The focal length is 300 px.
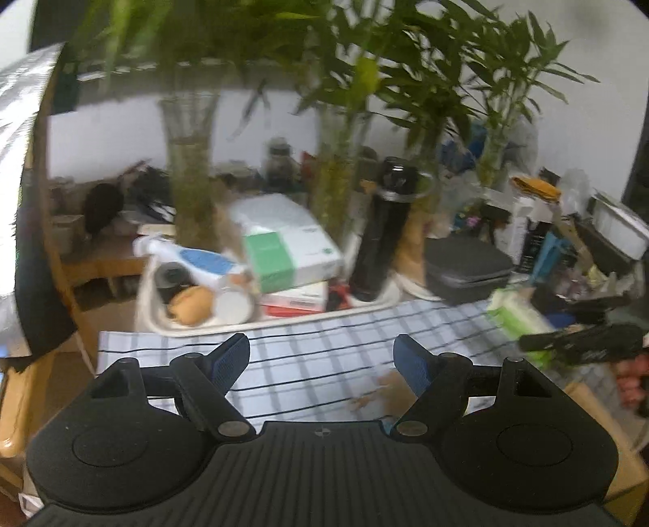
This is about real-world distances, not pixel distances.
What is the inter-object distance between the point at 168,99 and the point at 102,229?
477 millimetres

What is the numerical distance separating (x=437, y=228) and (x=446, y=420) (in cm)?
75.3

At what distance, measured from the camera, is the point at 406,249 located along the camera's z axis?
1.764 ft

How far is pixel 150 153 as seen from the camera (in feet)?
2.745

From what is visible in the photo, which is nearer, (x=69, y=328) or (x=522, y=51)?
(x=69, y=328)

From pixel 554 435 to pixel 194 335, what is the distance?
425mm

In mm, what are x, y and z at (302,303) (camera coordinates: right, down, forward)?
(-30, 52, 465)

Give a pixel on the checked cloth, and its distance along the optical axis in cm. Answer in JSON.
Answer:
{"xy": [304, 340], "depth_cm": 42.9}

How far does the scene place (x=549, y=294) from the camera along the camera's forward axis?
1.705 feet

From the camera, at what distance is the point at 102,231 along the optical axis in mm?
653

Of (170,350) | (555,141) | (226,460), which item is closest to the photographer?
(226,460)

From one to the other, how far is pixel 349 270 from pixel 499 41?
2.225 feet

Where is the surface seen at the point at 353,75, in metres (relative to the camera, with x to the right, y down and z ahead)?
(0.041, -0.255, 0.332)

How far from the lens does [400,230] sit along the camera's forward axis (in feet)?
1.486

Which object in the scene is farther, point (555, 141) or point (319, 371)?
point (555, 141)

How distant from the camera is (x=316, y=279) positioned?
0.471 meters

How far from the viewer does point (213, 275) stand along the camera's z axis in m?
0.444

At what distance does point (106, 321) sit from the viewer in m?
0.650
